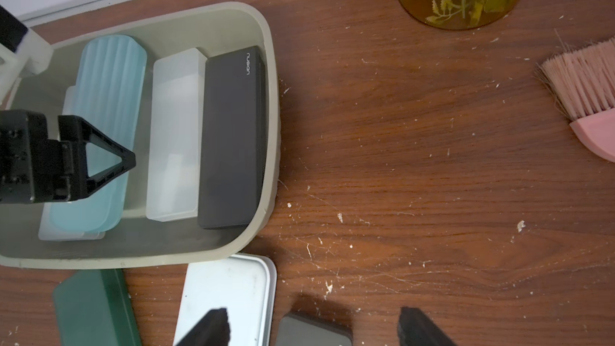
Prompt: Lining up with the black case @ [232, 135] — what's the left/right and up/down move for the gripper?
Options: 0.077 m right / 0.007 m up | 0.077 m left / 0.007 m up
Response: 0.077 m left / 0.007 m up

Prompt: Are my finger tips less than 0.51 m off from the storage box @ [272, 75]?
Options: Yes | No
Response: Yes

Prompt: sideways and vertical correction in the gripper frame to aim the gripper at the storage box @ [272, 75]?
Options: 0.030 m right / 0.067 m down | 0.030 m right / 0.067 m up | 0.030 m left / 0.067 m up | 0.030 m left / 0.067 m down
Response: 0.030 m left / 0.067 m up

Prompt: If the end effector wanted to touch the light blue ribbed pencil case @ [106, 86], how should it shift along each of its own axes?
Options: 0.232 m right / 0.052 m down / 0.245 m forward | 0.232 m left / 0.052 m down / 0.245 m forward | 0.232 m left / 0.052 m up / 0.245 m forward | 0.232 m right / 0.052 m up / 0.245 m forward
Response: 0.232 m left / 0.052 m up / 0.245 m forward

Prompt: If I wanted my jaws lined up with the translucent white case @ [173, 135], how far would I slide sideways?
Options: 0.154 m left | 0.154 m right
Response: 0.154 m left

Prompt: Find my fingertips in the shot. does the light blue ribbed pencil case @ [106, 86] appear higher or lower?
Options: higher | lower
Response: higher

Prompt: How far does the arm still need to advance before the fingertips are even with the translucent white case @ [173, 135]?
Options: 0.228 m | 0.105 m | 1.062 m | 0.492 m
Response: 0.228 m

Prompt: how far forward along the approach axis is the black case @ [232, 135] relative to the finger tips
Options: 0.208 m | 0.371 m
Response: 0.208 m

